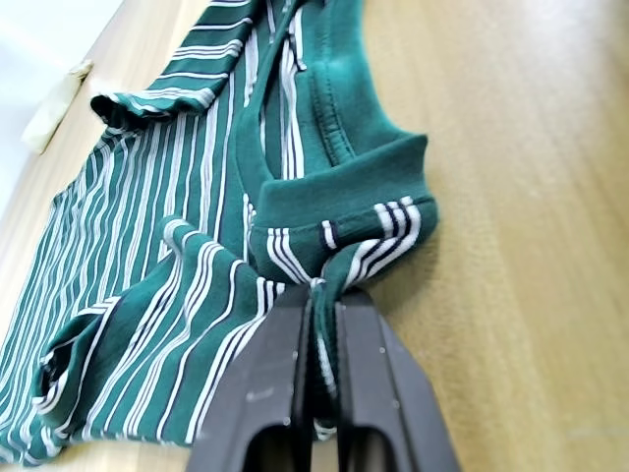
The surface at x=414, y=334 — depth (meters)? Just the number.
0.093
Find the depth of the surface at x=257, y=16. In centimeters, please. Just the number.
21.2
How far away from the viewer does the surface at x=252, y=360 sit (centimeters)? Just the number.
6.3
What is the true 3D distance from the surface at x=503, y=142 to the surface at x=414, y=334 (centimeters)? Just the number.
6.8
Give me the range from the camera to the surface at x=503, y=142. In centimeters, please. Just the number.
9.6
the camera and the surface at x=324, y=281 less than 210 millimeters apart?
yep
